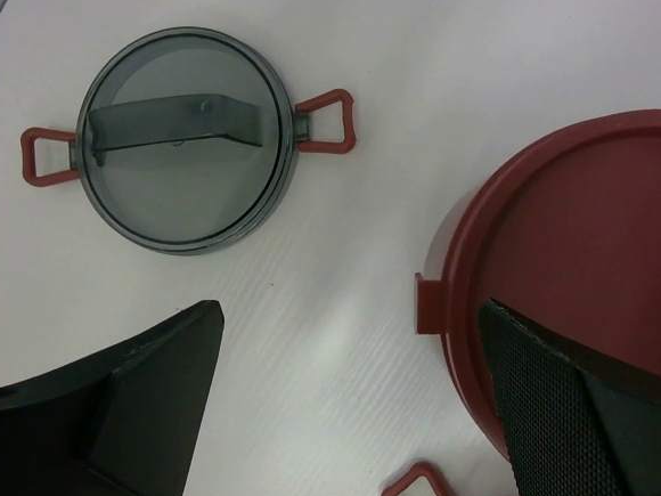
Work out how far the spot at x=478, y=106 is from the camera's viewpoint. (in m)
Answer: 0.264 m or so.
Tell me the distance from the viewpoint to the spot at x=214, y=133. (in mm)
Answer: The camera is 244 mm from the spot at x=214, y=133.
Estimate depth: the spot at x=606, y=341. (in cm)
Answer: The depth is 16.8 cm.
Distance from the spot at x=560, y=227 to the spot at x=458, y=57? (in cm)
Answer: I get 14.6 cm.
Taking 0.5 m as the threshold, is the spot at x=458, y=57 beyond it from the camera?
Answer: Nope.
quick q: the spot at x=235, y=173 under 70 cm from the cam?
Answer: Yep.
